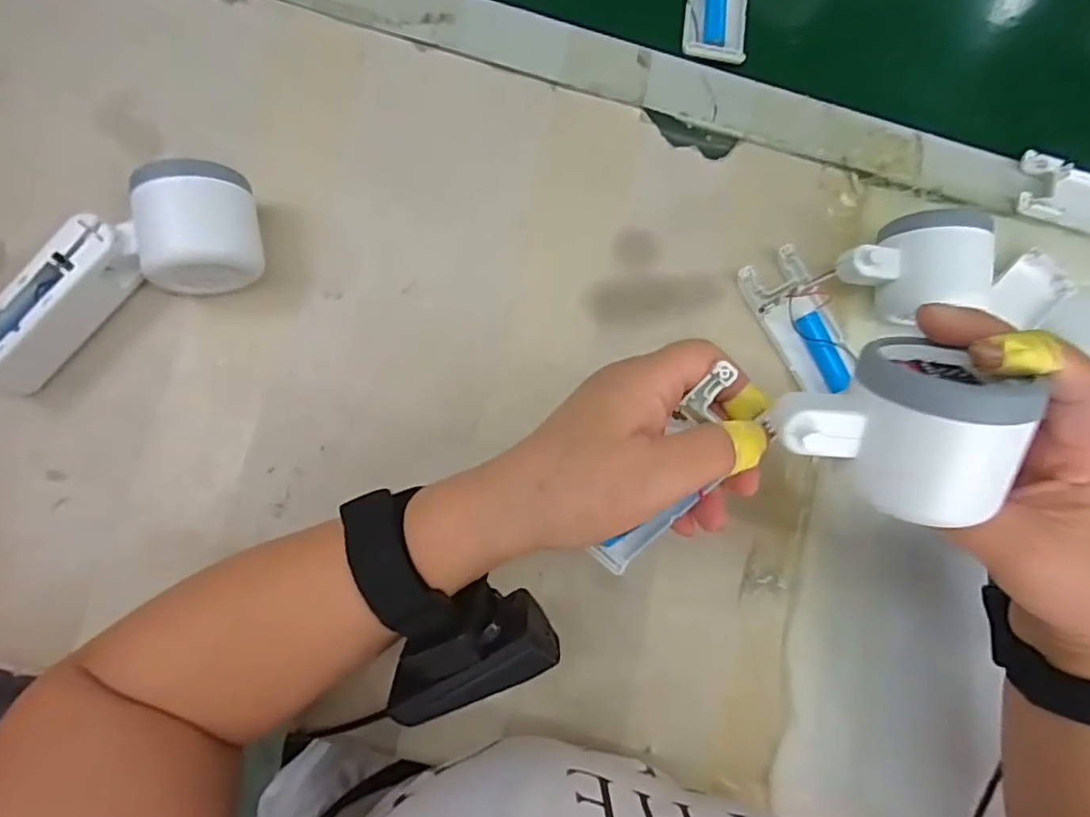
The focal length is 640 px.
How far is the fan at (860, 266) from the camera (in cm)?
38.1
